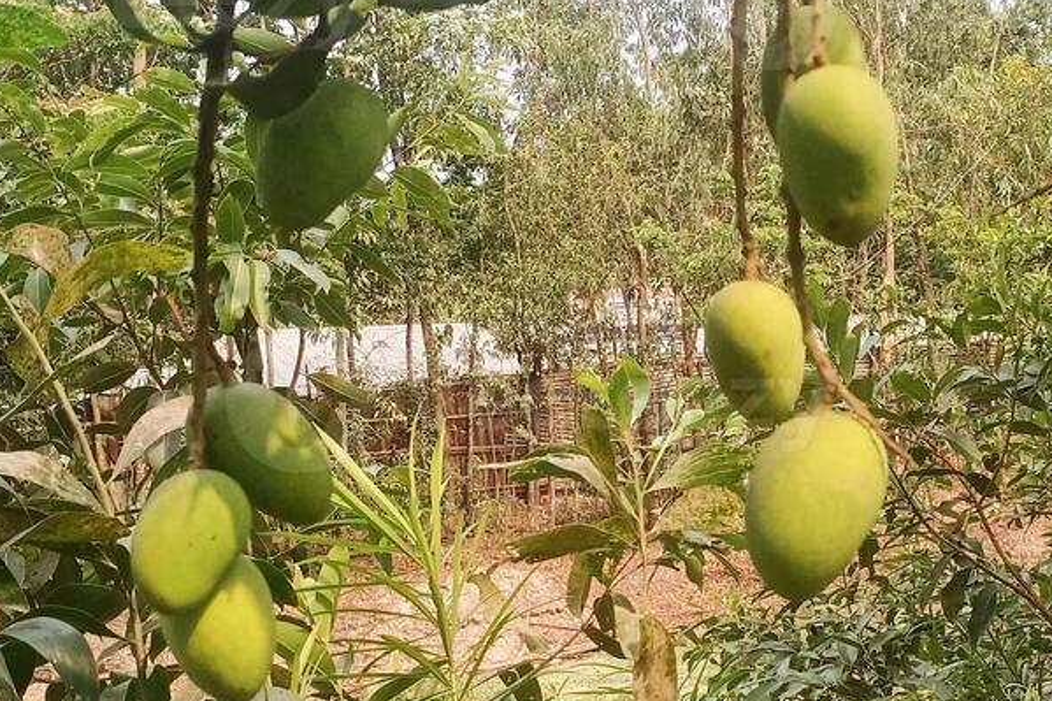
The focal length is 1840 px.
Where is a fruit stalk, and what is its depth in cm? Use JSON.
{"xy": [222, 58], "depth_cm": 73.2}
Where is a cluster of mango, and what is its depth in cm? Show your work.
Location: (218, 536)
Edge pixels: (194, 684), (262, 387)
Span in the image = sqrt((262 - 194)^2 + (684 - 387)^2) = 305 px
True span: about 16.4 cm
Distance from the camera = focal length * true span / span in the image = 1840 * 16.4 / 305 = 98.9 cm
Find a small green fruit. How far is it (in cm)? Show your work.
Location: (814, 499)
Edge pixels: (782, 594), (842, 411)
Span in the image = sqrt((842 - 782)^2 + (594 - 411)^2) = 193 px
True span: about 9.7 cm
Distance from the camera = focal length * true span / span in the image = 1840 * 9.7 / 193 = 92.5 cm
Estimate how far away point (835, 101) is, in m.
0.867
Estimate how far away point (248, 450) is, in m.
0.991
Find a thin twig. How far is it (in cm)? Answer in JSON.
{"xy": [738, 67], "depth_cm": 84.3}
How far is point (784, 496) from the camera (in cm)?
92.7
